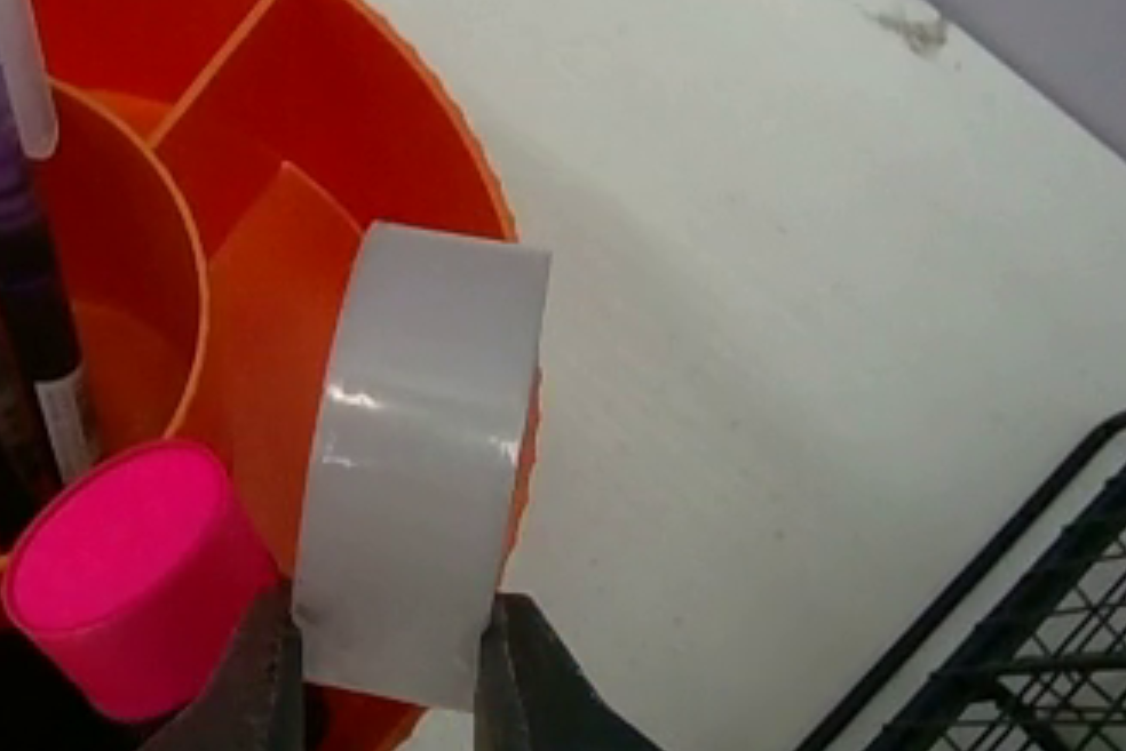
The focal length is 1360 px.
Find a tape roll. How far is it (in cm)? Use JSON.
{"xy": [441, 320], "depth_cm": 12.9}
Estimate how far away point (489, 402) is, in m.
0.126
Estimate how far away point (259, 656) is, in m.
0.122
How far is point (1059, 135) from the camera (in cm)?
31.0
